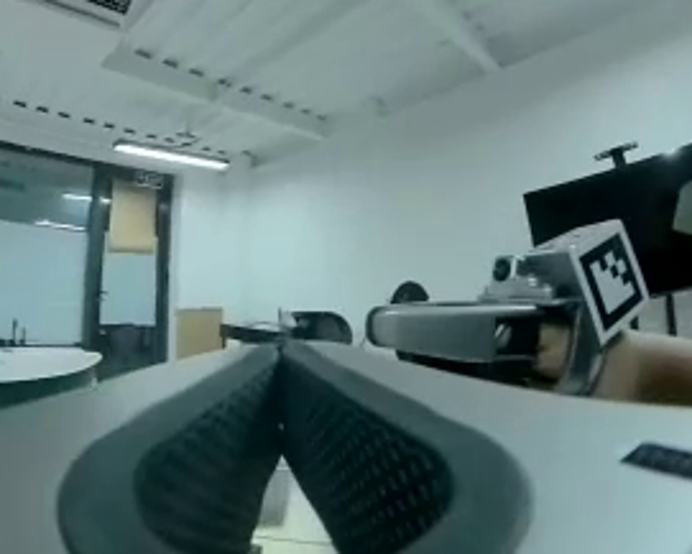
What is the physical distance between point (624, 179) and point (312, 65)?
2787 mm

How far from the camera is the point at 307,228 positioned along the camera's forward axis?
4.867 metres

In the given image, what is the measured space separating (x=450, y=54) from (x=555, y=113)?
1.105 m

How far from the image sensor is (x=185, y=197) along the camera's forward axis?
204.73 inches

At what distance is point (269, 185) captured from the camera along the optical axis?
5.341 metres

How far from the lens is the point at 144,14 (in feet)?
7.201

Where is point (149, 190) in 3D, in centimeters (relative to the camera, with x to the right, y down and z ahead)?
(-287.3, -115.7, 507.9)

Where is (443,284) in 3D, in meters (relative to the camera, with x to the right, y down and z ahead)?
(0.919, 0.090, 3.767)

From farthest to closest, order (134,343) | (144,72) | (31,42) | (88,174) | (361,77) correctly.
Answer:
1. (134,343)
2. (88,174)
3. (361,77)
4. (144,72)
5. (31,42)

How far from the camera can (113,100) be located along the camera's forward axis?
351.1cm

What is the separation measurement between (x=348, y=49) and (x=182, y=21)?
1.507 meters

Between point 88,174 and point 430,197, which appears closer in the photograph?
point 430,197

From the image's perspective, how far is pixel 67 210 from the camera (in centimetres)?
432.5

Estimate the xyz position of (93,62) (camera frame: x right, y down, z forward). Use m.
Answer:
(-2.010, -1.600, 2.293)

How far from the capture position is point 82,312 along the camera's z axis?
4649mm

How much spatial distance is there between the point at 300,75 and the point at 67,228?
372.6cm

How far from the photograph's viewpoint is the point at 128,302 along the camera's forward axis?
5.088 m

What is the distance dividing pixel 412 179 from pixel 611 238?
380.7cm

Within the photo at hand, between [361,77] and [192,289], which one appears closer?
[361,77]

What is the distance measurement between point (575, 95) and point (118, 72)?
4.089 meters

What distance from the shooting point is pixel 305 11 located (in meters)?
2.470

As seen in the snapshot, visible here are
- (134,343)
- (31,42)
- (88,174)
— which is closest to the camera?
(31,42)
